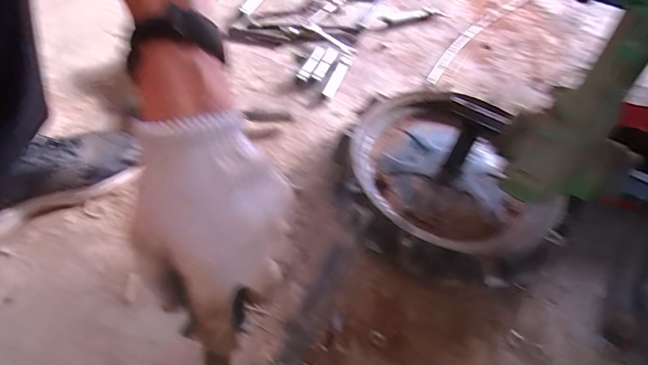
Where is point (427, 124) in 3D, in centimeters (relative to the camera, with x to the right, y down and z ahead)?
(17.9, -10.1, 70.2)

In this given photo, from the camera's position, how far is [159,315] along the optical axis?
1.660 feet

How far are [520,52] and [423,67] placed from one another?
0.242 meters

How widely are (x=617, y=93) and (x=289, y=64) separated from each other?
0.588 m

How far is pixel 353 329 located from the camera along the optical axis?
50.9cm

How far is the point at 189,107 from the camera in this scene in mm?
280

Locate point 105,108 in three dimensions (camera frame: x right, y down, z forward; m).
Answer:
(-0.389, -0.132, 0.721)

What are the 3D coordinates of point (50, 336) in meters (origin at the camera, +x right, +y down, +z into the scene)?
(-0.329, 0.185, 0.487)

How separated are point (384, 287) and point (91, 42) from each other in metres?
0.752

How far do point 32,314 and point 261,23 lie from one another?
0.666 meters

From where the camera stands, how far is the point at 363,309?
525 mm

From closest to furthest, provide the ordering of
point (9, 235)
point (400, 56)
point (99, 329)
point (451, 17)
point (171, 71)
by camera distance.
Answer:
1. point (171, 71)
2. point (99, 329)
3. point (9, 235)
4. point (400, 56)
5. point (451, 17)

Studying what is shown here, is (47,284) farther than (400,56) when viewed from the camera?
No

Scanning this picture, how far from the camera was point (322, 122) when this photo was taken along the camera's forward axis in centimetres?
73.2

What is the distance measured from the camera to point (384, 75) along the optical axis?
83.1 cm

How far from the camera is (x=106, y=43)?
82.4cm

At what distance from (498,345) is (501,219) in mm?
175

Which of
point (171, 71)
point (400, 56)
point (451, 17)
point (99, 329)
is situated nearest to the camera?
point (171, 71)

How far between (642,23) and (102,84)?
31.20 inches

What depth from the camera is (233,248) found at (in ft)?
0.887

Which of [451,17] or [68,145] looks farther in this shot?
[451,17]

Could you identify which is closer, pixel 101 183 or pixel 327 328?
pixel 327 328

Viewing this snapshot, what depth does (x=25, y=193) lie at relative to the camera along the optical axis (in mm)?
517
